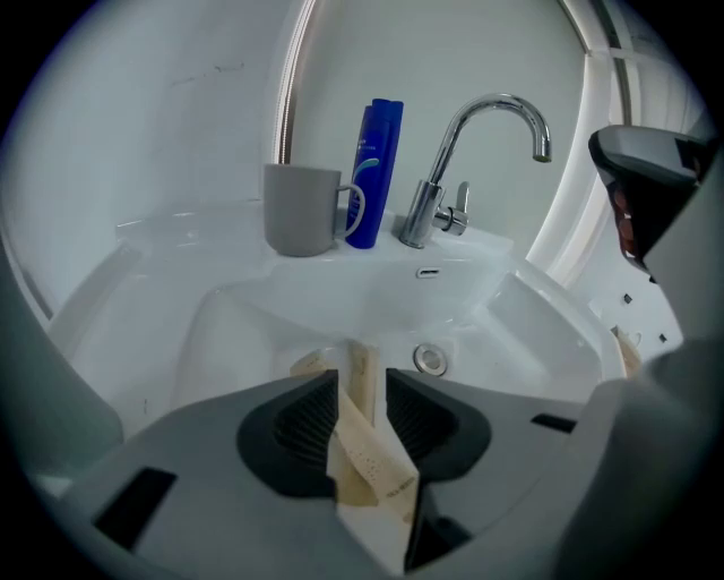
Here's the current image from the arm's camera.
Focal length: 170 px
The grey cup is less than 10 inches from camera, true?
Yes.
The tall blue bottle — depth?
6.7 inches.
